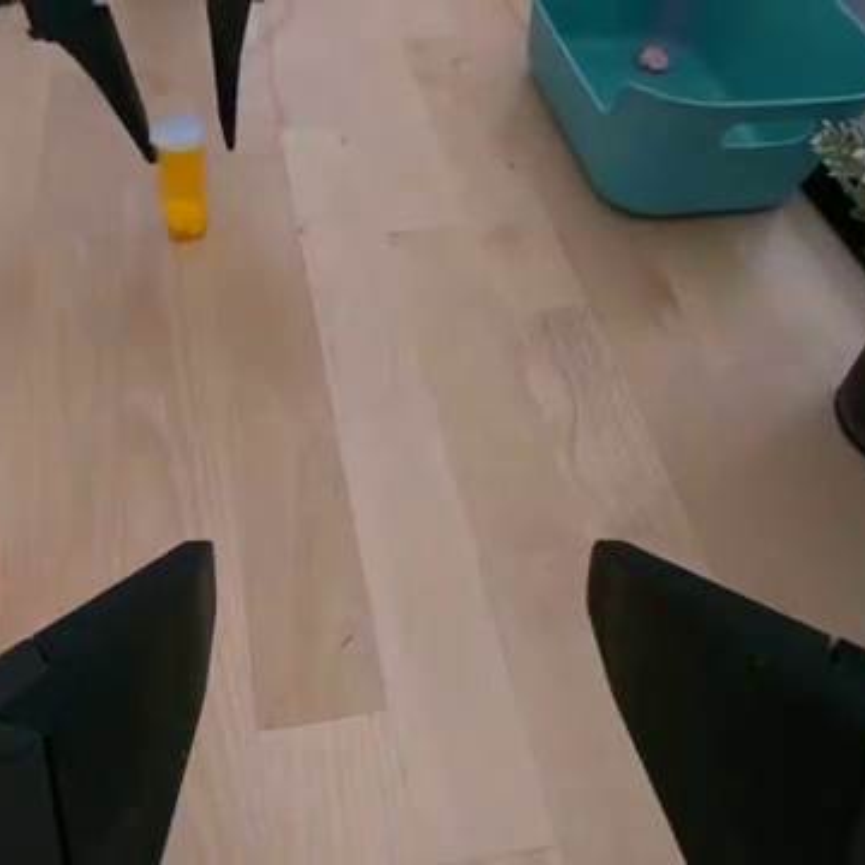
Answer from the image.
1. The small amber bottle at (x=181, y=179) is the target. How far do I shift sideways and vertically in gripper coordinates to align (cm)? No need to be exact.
The sideways and vertical offset from the gripper's axis to the small amber bottle at (x=181, y=179) is 8 cm to the left and 4 cm up.
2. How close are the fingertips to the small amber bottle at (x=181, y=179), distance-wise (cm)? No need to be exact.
The small amber bottle at (x=181, y=179) is 32 cm away.
